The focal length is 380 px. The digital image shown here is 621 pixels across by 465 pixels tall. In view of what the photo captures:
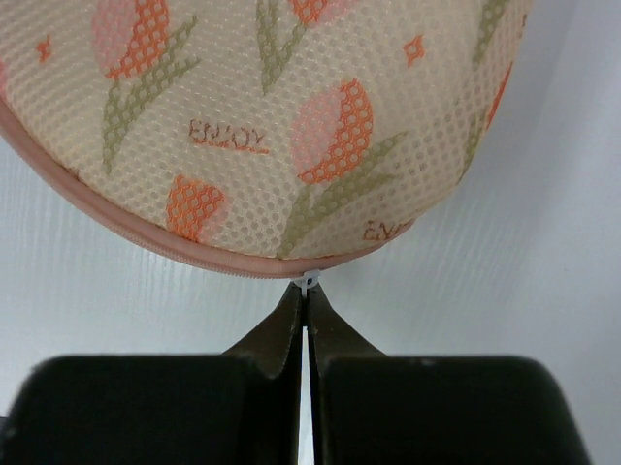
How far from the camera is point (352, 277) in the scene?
170 millimetres

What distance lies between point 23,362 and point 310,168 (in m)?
0.180

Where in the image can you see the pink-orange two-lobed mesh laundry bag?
(272, 126)

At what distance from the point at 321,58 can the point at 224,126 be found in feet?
0.108

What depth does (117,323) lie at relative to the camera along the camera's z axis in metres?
0.178

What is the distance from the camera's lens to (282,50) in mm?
105

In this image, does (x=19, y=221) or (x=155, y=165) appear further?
(x=19, y=221)

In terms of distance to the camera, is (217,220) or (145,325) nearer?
(217,220)

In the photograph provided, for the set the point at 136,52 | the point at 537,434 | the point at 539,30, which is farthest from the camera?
the point at 539,30

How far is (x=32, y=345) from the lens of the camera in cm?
18.2

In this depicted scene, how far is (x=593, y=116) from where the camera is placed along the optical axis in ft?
0.494

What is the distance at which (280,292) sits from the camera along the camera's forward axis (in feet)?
0.566

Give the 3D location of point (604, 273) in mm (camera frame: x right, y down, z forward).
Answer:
(131, 18, 167)

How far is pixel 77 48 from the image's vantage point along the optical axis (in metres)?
0.104

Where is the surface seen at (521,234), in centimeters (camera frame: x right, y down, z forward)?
(9.2, 0.1, 16.3)

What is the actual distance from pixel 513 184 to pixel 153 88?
0.141 metres

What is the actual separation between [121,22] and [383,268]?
0.426 feet

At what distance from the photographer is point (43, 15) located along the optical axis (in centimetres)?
10.4
